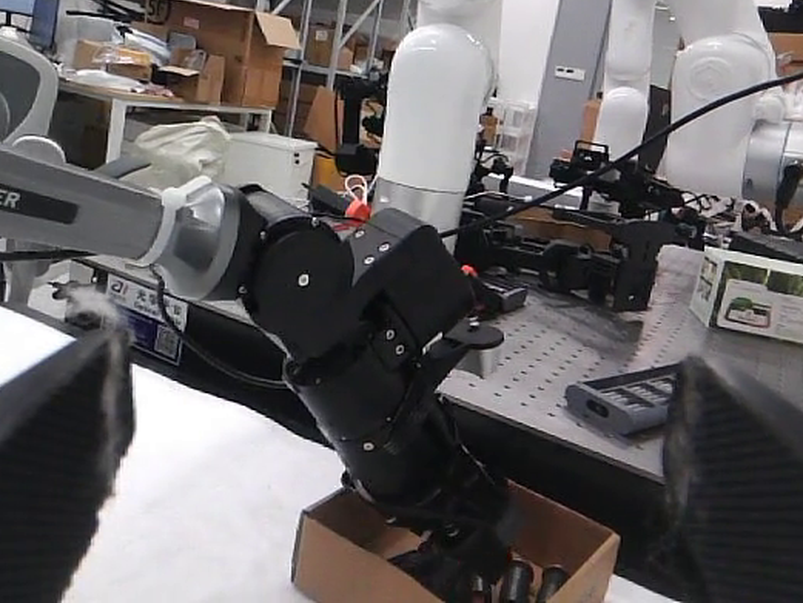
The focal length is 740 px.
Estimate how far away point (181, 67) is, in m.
3.926
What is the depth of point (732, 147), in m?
0.720
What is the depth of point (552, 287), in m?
1.051
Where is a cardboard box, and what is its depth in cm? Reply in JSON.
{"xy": [755, 295], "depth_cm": 101.9}
